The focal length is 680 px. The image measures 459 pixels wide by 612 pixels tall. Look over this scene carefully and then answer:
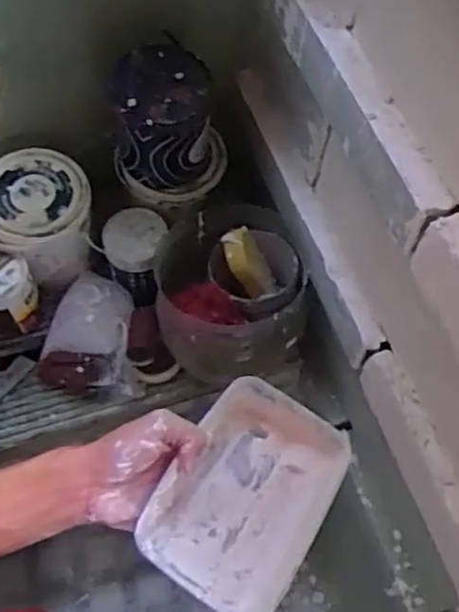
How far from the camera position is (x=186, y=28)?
116.2 centimetres

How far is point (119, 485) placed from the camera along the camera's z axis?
50.5cm

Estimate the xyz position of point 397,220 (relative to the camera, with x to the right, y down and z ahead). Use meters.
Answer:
(0.182, -0.092, 0.730)

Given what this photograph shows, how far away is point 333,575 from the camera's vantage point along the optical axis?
146.6 centimetres

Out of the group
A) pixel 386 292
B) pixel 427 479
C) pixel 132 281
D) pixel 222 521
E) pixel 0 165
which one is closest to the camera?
pixel 222 521

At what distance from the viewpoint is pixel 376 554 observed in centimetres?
142.3

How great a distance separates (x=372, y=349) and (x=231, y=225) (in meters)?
0.324

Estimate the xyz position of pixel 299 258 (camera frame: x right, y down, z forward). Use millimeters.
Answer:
(109, -74, 1051)

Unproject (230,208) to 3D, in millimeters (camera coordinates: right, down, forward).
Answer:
(3, -158, 1098)

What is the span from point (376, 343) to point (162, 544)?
48.8 cm

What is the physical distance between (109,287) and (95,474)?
0.661 metres

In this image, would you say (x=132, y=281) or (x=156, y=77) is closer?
(x=156, y=77)

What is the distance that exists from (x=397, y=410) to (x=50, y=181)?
0.635 meters

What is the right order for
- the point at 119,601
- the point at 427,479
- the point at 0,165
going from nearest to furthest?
the point at 427,479 → the point at 0,165 → the point at 119,601

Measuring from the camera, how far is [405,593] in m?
1.011

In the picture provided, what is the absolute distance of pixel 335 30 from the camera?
0.807m

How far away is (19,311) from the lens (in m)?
1.076

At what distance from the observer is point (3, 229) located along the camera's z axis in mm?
1041

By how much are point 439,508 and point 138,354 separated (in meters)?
0.514

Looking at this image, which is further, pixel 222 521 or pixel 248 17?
pixel 248 17

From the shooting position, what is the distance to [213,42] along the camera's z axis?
116.2 centimetres

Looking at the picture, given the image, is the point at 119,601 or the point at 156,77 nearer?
the point at 156,77
